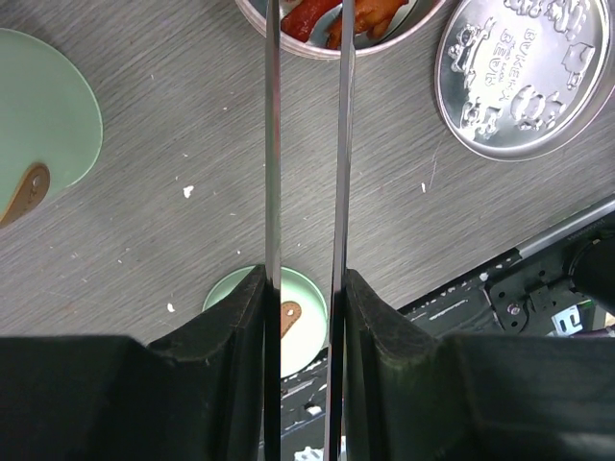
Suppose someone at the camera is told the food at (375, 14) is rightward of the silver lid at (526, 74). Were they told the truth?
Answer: no
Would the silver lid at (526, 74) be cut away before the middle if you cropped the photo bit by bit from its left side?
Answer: no
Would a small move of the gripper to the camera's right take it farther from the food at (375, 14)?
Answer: no
